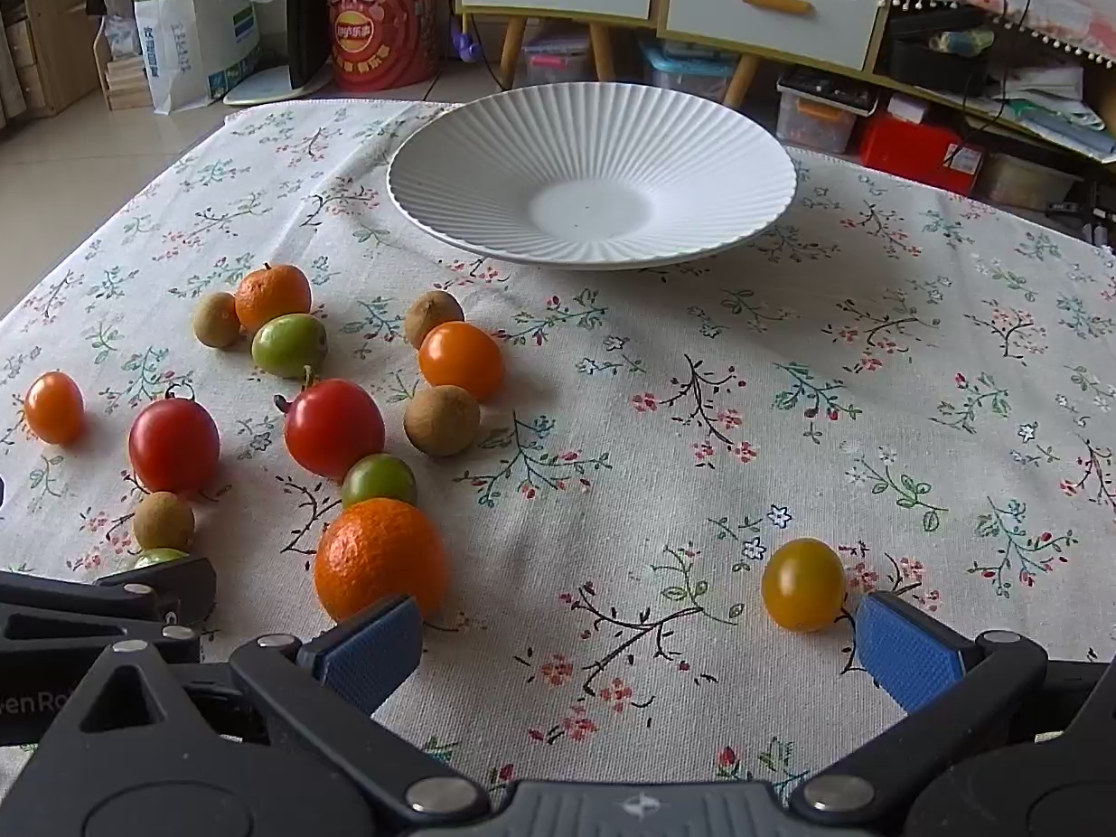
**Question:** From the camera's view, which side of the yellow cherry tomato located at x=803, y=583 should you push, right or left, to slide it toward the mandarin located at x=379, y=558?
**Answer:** right

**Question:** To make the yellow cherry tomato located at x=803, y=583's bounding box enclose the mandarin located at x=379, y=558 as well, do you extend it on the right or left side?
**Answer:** left

